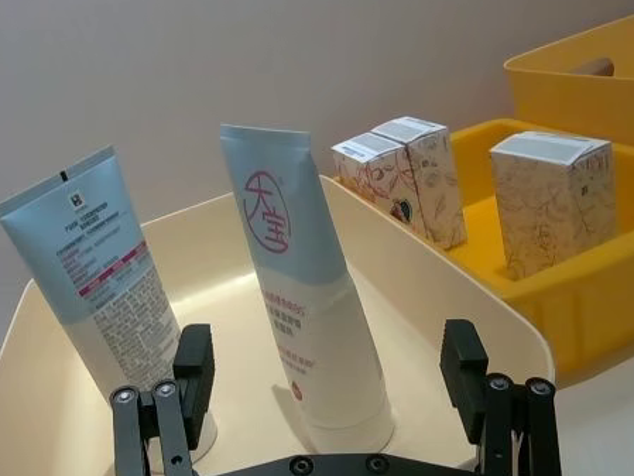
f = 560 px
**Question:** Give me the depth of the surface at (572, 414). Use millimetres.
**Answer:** 284 mm, roughly.

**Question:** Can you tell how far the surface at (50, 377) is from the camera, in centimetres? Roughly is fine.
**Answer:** Depth: 37 cm.

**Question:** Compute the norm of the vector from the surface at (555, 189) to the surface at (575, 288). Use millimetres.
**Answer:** Roughly 73 mm.

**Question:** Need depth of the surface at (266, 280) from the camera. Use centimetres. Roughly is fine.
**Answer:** Estimated at 27 cm.

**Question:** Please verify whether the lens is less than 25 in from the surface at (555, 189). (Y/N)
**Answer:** Y.

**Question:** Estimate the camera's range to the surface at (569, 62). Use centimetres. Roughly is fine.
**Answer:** I'd say 52 cm.

